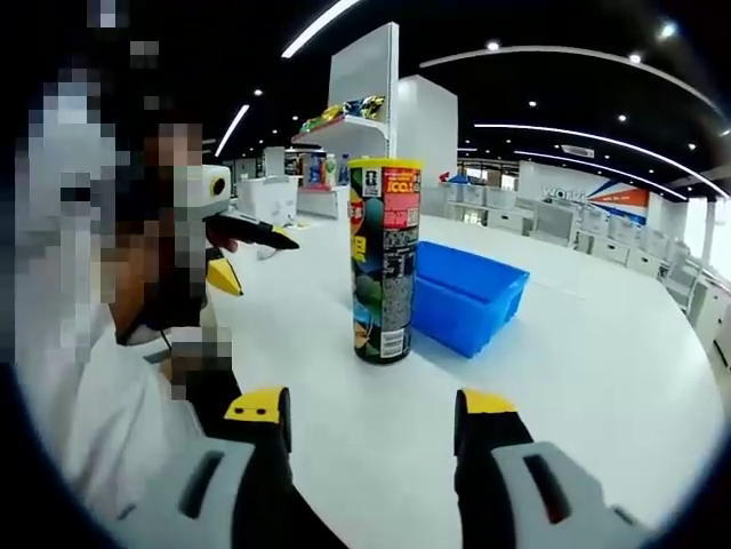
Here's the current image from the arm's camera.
Tell me the distance from the viewpoint to the spot at pixel x=572, y=230. A rough figure will do. Tell me briefly.
Answer:
Close to 1638 millimeters.
Of the spot at pixel x=279, y=345 and the spot at pixel x=382, y=217, which lies nearer to the camera? Answer in a sentence.
Answer:
The spot at pixel x=382, y=217 sits closer.
Can you tell how far the spot at pixel x=354, y=113 is from the camera? A rough figure will do. Tell me briefly.
Answer:
Roughly 1073 millimeters.
Okay, the spot at pixel x=543, y=427 versus the spot at pixel x=439, y=342: which one's closer to the camera? Answer in a sentence.
Answer:
The closer one is the spot at pixel x=543, y=427.
Quick one: depth of the spot at pixel x=465, y=300? A rough figure will do. Answer in a sentence.
Answer:
It's 243 millimeters away.
need distance the spot at pixel x=543, y=427 to the spot at pixel x=354, y=113
A rough figure will do. Tell me briefly.
Answer:
roughly 1392 millimeters
